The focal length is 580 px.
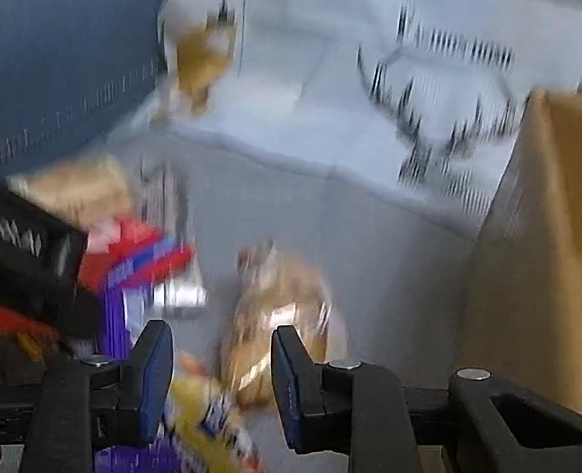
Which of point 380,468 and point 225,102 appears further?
point 225,102

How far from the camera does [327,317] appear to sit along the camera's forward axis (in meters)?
0.28

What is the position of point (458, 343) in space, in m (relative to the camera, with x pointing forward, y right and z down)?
(0.329, 0.099, 0.063)

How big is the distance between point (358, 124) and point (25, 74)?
323 mm

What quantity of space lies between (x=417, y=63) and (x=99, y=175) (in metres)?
0.36

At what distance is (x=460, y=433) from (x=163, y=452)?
17.3 cm

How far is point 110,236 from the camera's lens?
1.088 ft

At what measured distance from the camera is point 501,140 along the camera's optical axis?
1.815 ft

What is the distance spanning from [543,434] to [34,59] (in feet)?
1.26

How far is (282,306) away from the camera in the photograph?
0.28 metres

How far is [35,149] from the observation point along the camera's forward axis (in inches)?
15.41

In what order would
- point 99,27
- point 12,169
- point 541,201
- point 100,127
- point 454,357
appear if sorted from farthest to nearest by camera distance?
1. point 100,127
2. point 99,27
3. point 12,169
4. point 454,357
5. point 541,201

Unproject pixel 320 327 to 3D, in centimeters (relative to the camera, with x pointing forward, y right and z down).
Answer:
(27.2, 1.4, 4.3)

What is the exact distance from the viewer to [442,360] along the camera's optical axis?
0.32 meters

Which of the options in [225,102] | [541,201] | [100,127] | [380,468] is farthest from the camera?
[225,102]

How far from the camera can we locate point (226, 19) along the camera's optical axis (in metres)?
0.54

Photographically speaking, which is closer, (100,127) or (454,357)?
(454,357)

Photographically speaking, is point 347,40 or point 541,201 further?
point 347,40

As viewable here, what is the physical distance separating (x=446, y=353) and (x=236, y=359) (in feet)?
0.43

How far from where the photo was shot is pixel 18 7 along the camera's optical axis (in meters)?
0.34

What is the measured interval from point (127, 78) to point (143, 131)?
0.177ft

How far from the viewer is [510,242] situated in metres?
0.27

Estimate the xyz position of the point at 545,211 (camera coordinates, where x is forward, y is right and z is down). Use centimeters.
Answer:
(21.6, 10.2, -0.9)
